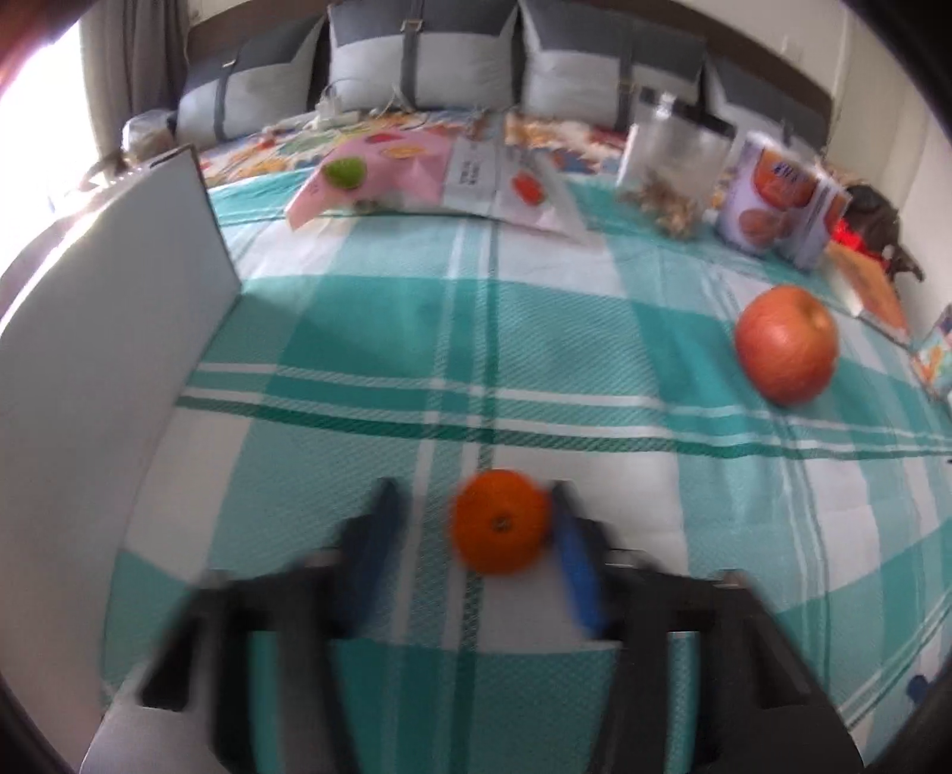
Do you know how wide the small orange is? Tell me briefly.
=> 1.2 inches or so.
Which is at less depth: the teal checked cloth or the small orange? Tell me briefly.
=> The small orange is in front.
